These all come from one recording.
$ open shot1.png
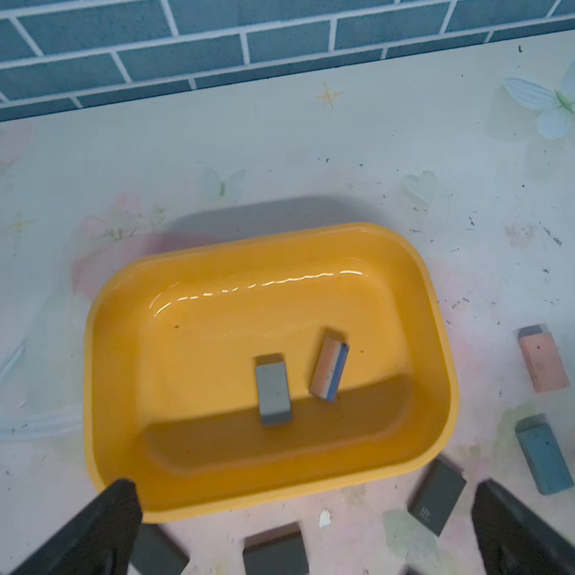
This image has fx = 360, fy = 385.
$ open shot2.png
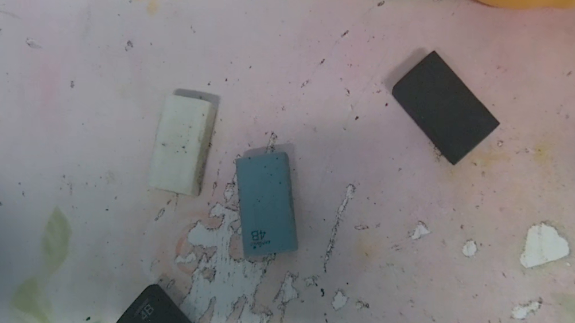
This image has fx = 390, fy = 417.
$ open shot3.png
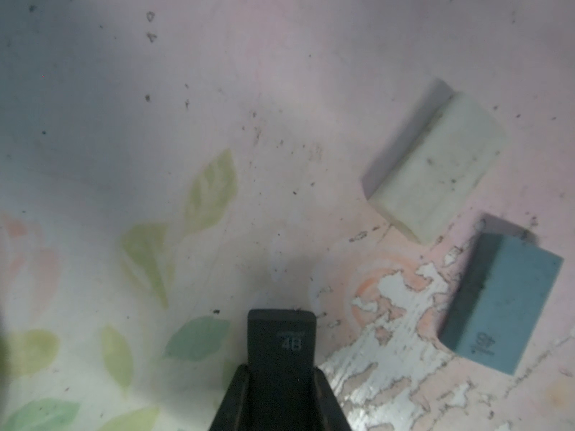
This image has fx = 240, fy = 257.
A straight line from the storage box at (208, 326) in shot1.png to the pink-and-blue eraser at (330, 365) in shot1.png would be 0.107 m long.
